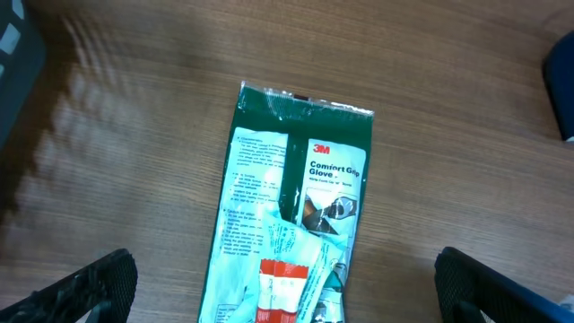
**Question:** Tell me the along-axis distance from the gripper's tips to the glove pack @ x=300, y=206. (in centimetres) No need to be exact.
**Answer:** 15 centimetres

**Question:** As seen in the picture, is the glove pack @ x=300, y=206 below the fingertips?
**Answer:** no

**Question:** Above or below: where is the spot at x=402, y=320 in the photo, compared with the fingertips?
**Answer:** below

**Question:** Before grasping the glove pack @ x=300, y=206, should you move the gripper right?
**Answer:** yes

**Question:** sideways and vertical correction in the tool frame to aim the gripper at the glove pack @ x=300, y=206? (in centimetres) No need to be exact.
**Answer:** right: 1 centimetre / down: 8 centimetres

